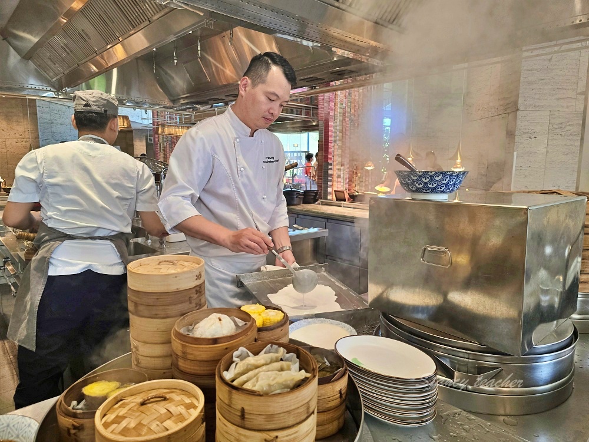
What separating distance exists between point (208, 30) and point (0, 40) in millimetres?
3049

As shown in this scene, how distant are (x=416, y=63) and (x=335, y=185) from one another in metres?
4.71

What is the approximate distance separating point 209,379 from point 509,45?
8.18ft

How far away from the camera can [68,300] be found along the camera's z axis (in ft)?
6.67

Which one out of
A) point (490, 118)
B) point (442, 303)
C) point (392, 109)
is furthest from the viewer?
point (392, 109)

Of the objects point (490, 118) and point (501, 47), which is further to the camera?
point (490, 118)

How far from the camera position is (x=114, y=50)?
3.39 meters

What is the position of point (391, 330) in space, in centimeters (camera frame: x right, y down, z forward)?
(30, 34, 115)

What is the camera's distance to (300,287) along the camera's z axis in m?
1.67

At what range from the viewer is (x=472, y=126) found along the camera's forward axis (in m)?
5.30

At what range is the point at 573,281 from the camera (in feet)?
3.70

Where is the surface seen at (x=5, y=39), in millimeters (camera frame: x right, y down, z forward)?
(-3871, -2427, 4941)

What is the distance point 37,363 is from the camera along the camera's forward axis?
2.01m

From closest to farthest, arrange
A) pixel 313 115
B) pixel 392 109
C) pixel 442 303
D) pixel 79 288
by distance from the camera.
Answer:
pixel 442 303 → pixel 79 288 → pixel 392 109 → pixel 313 115

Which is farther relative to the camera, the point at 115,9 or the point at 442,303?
the point at 115,9

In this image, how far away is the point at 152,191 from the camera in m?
2.26

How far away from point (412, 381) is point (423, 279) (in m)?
0.34

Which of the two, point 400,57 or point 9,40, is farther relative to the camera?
point 9,40

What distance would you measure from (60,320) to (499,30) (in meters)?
3.05

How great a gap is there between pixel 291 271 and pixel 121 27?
110 inches

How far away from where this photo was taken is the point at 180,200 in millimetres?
1817

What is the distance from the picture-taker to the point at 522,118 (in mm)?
4359

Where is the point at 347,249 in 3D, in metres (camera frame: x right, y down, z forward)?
(0.76, 0.41, 5.32)
